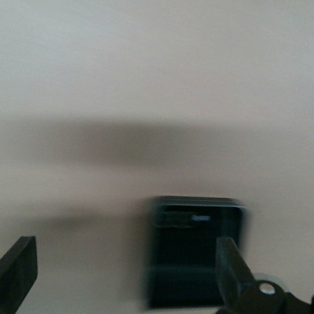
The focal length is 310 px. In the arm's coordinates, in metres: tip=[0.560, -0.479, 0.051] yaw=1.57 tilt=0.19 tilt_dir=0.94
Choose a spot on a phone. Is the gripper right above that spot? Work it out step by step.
Phone: at (195, 262)
Where the gripper would land: (119, 198)
Gap right in the image ≈ 0.054 m
Gap up in the image ≈ -0.051 m
Image right, in the arm's axes = (cos(yaw), sin(yaw)) = (cos(1.57), sin(1.57)) = (0.001, 1.000)
Image up, in the arm's axes = (-sin(yaw), cos(yaw)) = (-1.000, 0.001)
Move = gap right · image right + gap up · image up = 0.054 · (0.001, 1.000) + (-0.051) · (-1.000, 0.001) = (0.051, 0.054) m
Goal = tip + move = (0.560, -0.479) + (0.051, 0.054) = (0.611, -0.425) m
Length of the move = √(0.051² + 0.054²) = 0.074 m
Lined up (within 0.02 m)? 0.074 ≥ 0.02, so no
